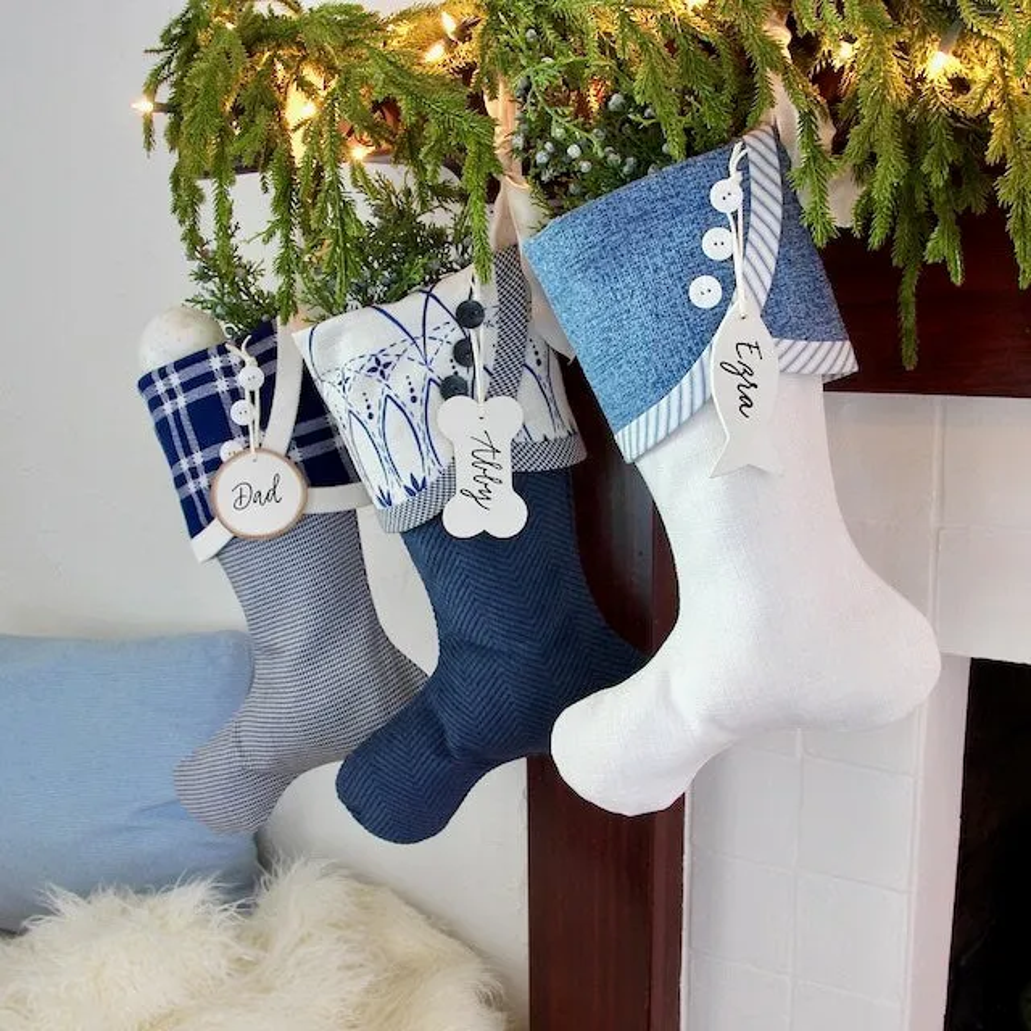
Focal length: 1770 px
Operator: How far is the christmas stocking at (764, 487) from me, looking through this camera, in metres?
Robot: 1.240 metres, roughly.
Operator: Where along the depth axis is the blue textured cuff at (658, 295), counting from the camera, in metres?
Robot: 1.231 metres, roughly.
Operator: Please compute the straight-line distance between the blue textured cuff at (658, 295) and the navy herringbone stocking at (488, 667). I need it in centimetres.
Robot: About 35.5 centimetres apart.
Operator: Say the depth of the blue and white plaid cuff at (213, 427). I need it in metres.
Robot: 1.480 metres from the camera.
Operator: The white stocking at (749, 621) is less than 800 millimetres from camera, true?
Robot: nope
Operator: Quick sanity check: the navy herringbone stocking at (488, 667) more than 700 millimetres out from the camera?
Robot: yep
